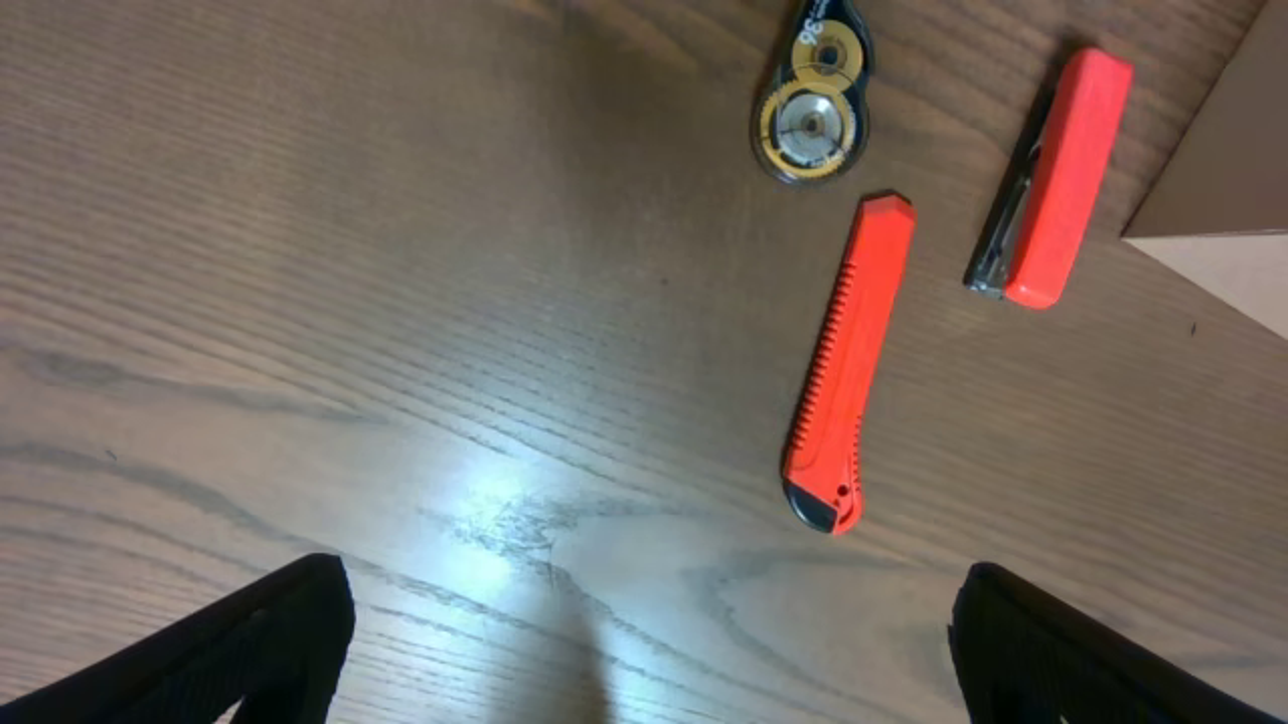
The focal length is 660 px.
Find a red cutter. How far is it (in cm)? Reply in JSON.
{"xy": [820, 465], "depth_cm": 28.3}
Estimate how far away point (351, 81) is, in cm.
26.2
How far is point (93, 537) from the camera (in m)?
0.284
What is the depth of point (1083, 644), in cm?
7.0
